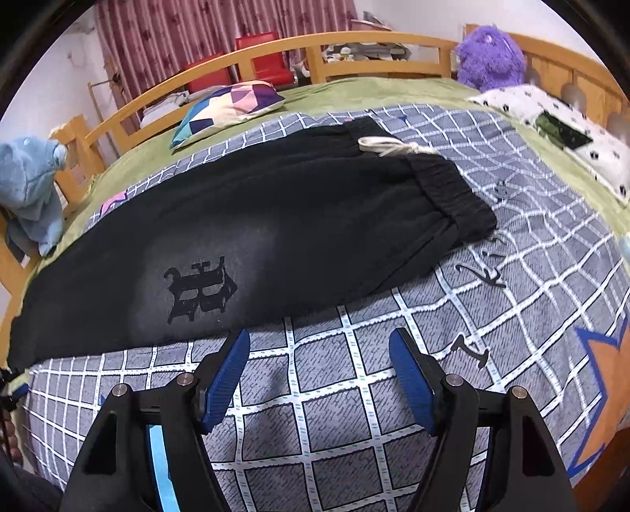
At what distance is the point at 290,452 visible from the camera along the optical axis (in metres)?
0.11

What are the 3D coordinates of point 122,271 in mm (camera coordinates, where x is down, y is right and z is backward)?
(2, -215, -200)

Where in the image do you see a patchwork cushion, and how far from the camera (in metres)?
(232,104), 0.551 metres

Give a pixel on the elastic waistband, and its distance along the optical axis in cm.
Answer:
(453, 193), 19.2 cm

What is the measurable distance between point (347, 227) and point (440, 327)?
0.10m

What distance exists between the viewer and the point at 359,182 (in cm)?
21.6

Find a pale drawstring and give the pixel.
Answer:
[390,147]

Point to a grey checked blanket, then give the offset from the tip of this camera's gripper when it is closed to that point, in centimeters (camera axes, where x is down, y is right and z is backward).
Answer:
[354, 414], offset (4.8, 2.0, 0.7)

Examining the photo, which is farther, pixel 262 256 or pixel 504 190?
pixel 504 190

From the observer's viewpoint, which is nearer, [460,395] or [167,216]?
[460,395]

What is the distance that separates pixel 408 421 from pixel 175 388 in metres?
0.12

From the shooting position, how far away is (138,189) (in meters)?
0.42

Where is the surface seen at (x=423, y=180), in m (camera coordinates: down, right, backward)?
(-0.084, 0.100, -0.206)

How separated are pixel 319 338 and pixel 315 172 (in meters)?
0.15

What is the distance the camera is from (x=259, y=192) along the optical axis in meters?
0.22

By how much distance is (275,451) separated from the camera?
11.2 centimetres

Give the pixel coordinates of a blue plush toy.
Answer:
(28, 189)

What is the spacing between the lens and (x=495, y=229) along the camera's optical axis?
0.18m

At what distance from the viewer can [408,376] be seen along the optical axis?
8.7 centimetres

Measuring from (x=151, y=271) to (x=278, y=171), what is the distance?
0.525 feet

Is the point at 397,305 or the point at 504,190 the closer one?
the point at 397,305

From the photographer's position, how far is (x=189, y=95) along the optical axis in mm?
1283

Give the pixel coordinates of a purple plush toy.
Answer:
[490,57]
